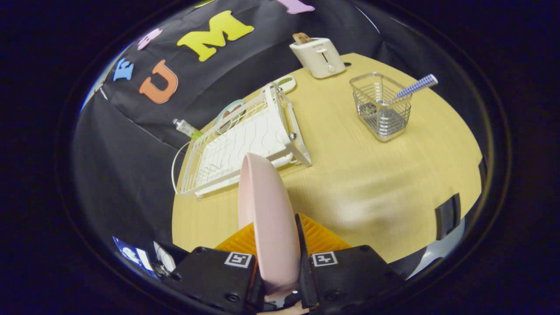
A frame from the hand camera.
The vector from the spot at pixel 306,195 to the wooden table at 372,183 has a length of 11.0 cm.
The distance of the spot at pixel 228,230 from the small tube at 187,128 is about 54.0 cm.
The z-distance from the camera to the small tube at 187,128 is 52.2 cm.
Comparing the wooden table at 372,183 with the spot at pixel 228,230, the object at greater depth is the spot at pixel 228,230.
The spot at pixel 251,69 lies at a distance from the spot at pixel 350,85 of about 51.2 cm.
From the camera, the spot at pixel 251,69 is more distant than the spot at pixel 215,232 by 26.6 cm.
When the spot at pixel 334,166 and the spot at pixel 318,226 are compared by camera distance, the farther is the spot at pixel 334,166.
